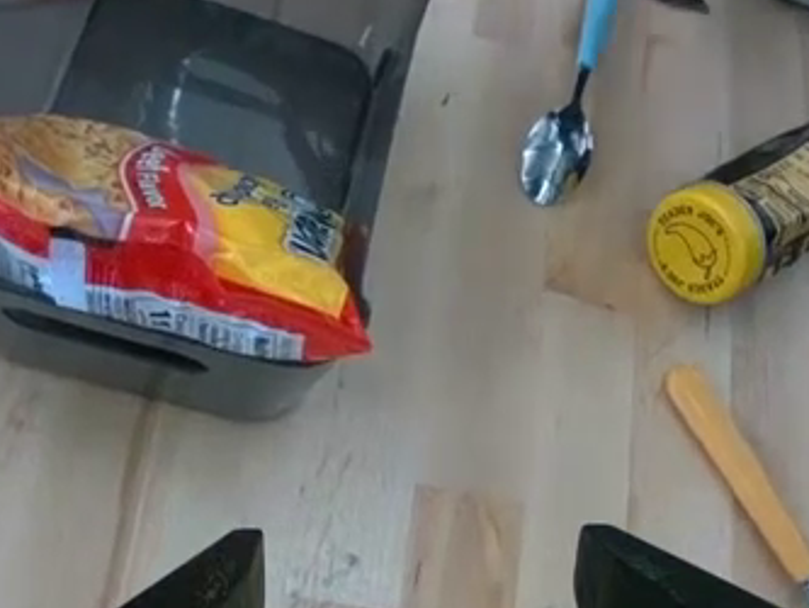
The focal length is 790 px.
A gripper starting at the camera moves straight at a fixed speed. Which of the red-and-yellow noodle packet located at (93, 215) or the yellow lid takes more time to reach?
the yellow lid
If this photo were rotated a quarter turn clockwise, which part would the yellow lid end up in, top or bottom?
bottom
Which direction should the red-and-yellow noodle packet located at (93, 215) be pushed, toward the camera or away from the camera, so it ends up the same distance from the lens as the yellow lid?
away from the camera
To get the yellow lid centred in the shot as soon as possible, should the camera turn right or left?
right
